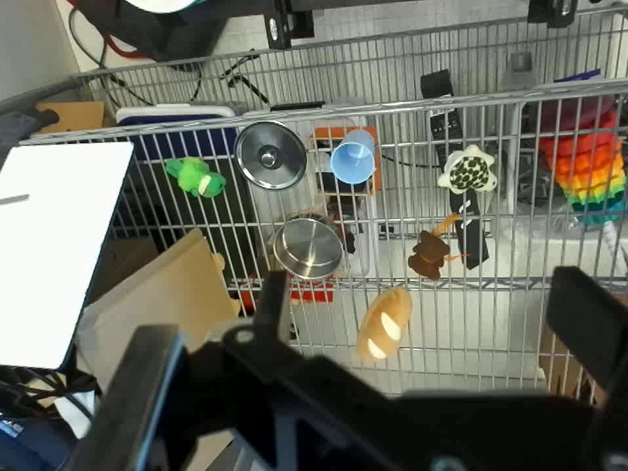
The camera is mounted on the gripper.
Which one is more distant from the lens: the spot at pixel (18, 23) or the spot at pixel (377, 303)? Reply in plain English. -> The spot at pixel (18, 23) is further.
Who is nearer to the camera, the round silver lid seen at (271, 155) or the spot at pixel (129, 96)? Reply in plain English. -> Looks like the round silver lid seen at (271, 155).
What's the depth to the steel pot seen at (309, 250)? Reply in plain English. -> Close to 64.5 cm.
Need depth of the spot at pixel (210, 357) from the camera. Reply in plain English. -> It's roughly 11.3 cm from the lens.
